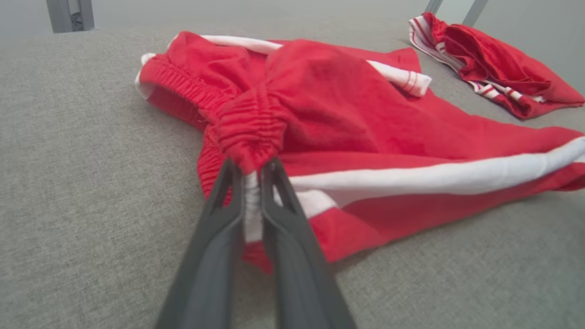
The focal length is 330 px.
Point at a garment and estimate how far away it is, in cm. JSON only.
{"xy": [504, 74], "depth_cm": 35.2}
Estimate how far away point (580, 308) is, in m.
0.182
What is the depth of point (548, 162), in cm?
19.3
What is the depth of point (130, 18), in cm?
63.2
